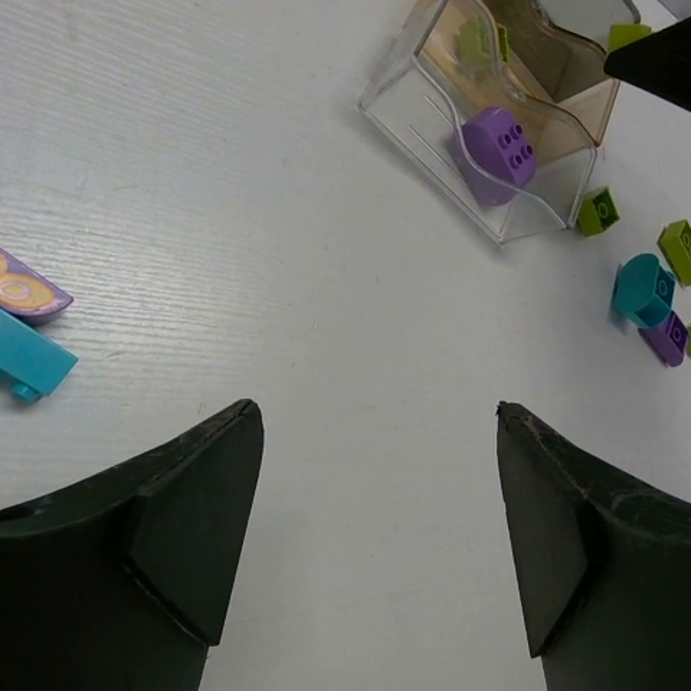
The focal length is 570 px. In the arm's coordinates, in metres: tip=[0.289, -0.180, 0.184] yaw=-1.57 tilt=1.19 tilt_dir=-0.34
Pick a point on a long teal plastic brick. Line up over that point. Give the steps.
Long teal plastic brick: at (3, 346)
Spot straight below the gripper: (171, 431)
Gap right in the picture ≈ -0.075 m
Gap up in the picture ≈ 0.030 m
Picture right, in the arm's axes = (cos(yaw), sin(yaw)) = (cos(-1.57), sin(-1.57)) = (0.001, -1.000)
Picture up, in the arm's axes = (-sin(yaw), cos(yaw)) = (1.000, 0.001)
Move = gap right * picture right + gap up * picture up = -0.075 * (0.001, -1.000) + 0.030 * (1.000, 0.001) = (0.030, 0.075) m
Goal = tip + move = (0.289, -0.180) + (0.030, 0.075) = (0.319, -0.105) m
Distance to move = sqrt(0.030^2 + 0.075^2) = 0.081 m
Lined up to begin with (within 0.02 m)? 0.081 >= 0.02, so no
